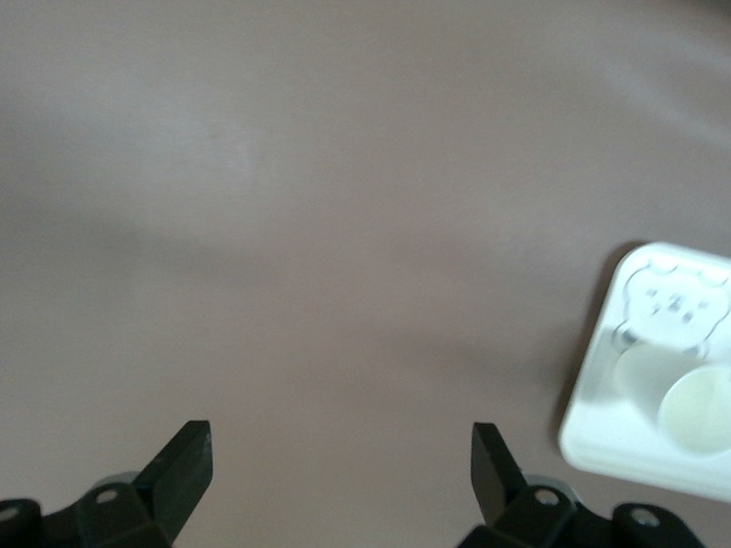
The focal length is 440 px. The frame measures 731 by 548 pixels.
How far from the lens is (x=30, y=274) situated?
0.390 metres

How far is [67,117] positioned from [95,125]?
23 mm

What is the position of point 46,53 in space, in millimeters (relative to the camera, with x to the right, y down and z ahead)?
(-264, -185, 360)

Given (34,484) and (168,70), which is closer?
(168,70)

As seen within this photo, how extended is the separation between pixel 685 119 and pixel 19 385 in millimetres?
641

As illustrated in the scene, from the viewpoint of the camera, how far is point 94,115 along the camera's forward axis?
0.368 m

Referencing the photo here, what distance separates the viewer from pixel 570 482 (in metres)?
0.433

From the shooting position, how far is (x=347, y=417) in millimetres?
417

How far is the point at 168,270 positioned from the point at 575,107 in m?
0.379

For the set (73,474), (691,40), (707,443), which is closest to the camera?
(707,443)

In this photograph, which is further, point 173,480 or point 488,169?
point 488,169

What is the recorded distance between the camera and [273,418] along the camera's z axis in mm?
416

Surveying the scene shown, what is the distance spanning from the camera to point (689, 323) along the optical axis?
0.403 metres

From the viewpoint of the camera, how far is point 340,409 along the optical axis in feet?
1.364

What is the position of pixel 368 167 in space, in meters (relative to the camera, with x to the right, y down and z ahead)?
(-0.001, -0.096, 0.379)

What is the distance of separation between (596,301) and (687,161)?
14.3cm

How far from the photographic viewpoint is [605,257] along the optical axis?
1.299 feet

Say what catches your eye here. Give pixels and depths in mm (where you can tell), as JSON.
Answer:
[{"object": "cup", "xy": [697, 412]}, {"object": "tray", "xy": [605, 400], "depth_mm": 413}]
